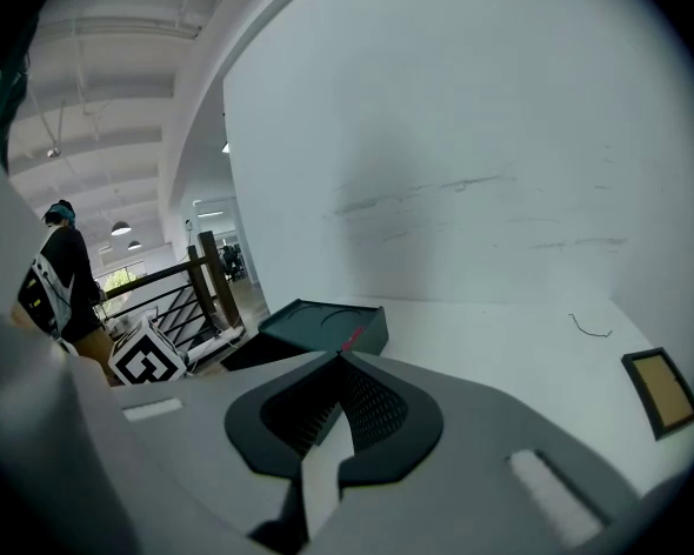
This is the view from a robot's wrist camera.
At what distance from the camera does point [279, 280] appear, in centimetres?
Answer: 82.5 cm.
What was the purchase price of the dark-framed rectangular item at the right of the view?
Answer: The price of that item cannot be determined from the photo.
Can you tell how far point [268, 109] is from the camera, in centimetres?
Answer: 50.9 cm.
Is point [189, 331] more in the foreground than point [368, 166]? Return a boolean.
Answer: False
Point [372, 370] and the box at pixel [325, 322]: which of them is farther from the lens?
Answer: The box at pixel [325, 322].
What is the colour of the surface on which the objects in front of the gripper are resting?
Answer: The objects are resting on a white surface.
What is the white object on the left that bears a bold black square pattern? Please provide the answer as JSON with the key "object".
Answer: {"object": "cube with a black-and-white marker pattern"}
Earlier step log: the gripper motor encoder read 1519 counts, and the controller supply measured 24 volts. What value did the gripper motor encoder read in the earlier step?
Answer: The gripper motor encoder read 1519 counts.
